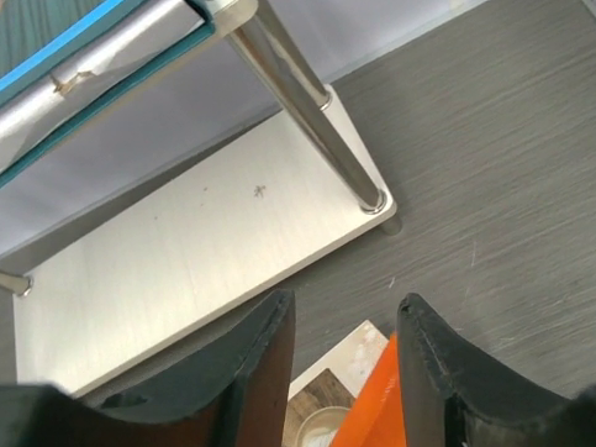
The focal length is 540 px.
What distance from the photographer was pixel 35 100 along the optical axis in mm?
294

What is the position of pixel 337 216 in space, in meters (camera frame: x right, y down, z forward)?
(0.043, -0.007, 0.559)

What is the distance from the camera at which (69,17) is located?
11.73 inches

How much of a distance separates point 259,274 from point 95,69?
322 mm

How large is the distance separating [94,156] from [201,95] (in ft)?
0.597

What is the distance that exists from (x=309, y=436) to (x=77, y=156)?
531 mm

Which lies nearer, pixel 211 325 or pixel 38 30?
pixel 38 30

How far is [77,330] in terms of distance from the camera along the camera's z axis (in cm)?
66.0

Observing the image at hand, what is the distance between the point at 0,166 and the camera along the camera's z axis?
325mm

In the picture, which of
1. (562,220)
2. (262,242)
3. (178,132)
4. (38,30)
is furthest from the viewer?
(178,132)

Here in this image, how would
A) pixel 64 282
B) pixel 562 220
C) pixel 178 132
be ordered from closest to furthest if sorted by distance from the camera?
pixel 562 220 → pixel 64 282 → pixel 178 132

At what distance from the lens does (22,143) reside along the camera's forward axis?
0.315 meters

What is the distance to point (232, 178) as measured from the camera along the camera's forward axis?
2.124 feet

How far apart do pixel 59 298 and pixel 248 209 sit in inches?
10.88

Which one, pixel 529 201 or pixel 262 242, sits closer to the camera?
pixel 529 201

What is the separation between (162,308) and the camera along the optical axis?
616 mm

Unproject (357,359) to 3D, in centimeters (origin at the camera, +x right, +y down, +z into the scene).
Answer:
(5.6, 12.7, 49.2)

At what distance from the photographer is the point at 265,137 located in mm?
649

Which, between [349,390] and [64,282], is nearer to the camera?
[349,390]

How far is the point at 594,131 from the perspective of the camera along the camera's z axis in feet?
1.754

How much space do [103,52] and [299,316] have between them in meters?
0.387

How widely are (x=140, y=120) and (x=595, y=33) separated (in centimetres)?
58.5

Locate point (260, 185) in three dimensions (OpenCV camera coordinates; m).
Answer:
(-0.041, -0.043, 0.623)
